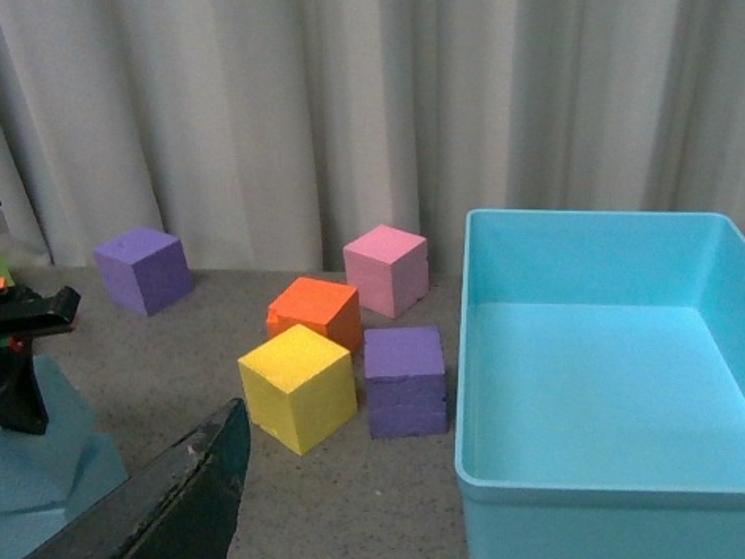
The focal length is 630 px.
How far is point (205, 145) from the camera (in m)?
0.632
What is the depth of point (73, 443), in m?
0.344
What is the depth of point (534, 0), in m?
0.573
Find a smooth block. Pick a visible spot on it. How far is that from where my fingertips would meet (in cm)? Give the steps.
Where the fingertips would meet: pixel (492, 416), depth ≈ 10.0 cm
Smooth block: pixel (144, 263), depth ≈ 59.4 cm
Forward = object depth − fingertip depth = 59.4 − 10.0 = 49.4 cm
Right of the fingertips ≈ -29.2 cm
Down from the fingertips ≈ -3.4 cm
Distance = √(forward² + right² + down²) = √(49.4² + (-29.2)² + (-3.4)²) = 57.5 cm
